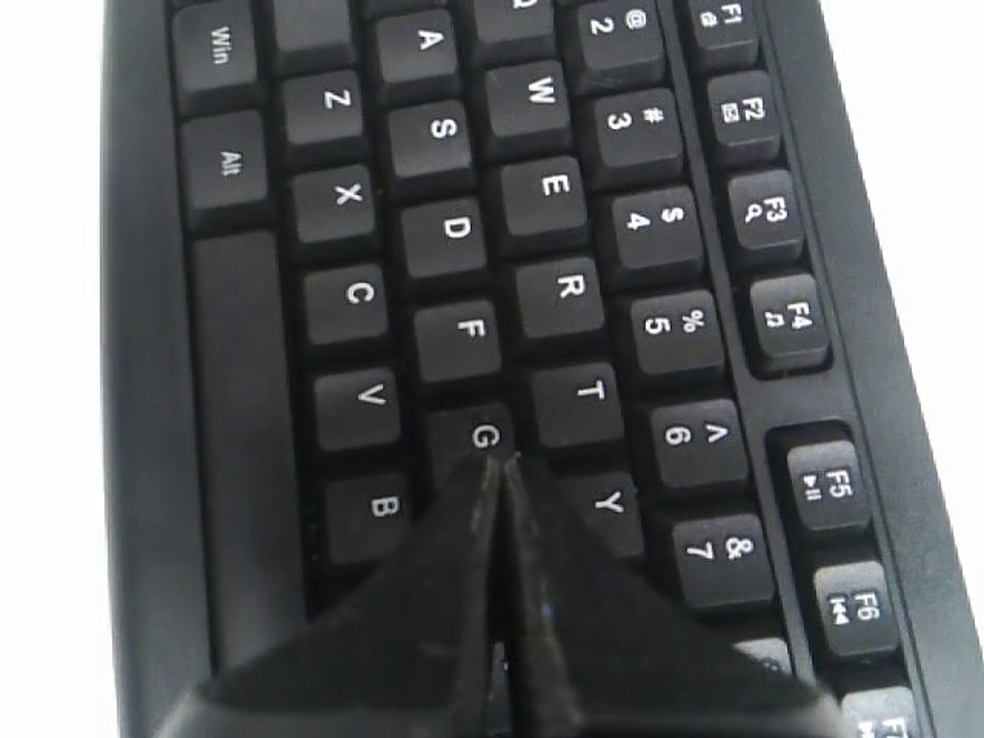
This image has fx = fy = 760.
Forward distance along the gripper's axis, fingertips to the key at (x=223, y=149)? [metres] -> 0.05 metres
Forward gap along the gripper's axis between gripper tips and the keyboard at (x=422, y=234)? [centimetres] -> 3 centimetres
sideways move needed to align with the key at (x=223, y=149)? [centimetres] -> 5 centimetres to the left
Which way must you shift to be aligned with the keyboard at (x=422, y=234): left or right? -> Left
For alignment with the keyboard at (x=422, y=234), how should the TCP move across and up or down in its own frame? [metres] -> 0.01 metres to the left; 0.04 metres up
